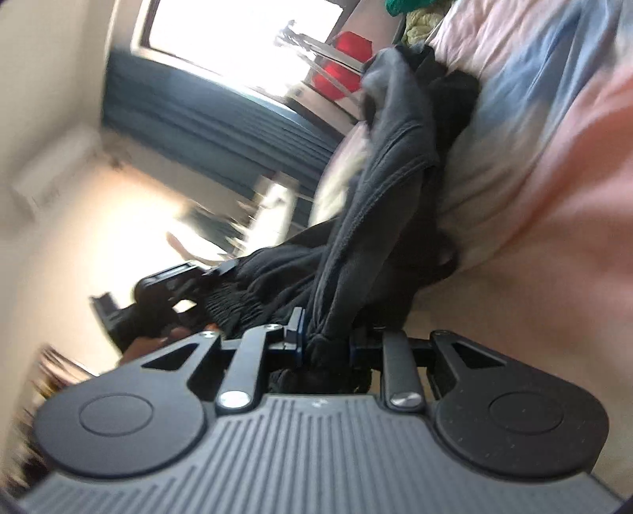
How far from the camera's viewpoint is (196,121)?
1977 mm

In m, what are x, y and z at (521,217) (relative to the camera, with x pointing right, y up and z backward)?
(0.156, 0.021, -0.192)

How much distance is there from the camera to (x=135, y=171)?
2.028 meters

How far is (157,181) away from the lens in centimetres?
204.5

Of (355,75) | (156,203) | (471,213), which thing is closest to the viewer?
(471,213)

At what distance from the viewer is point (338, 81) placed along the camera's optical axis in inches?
51.62

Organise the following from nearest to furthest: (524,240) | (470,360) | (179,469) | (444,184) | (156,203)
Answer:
(179,469)
(470,360)
(524,240)
(444,184)
(156,203)

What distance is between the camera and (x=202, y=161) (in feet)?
7.343

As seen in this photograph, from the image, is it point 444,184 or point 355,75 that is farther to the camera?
point 355,75

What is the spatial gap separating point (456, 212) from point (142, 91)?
247.5 cm

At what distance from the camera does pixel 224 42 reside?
1.709 metres

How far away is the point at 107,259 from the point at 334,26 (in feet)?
7.093

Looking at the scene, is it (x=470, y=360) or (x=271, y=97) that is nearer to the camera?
(x=470, y=360)

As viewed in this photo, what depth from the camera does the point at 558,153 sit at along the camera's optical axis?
156 millimetres

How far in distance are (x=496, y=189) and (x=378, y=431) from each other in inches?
10.05

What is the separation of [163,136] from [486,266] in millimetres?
2553

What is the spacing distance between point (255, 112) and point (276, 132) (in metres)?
0.218

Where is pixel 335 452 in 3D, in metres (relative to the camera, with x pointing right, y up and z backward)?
(0.002, -0.036, -0.042)

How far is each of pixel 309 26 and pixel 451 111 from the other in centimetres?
182.1

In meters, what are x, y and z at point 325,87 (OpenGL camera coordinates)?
(0.015, 0.808, -1.358)

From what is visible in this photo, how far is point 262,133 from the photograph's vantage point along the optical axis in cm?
202.9

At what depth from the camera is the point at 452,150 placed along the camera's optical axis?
0.348m

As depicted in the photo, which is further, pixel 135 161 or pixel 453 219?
pixel 135 161
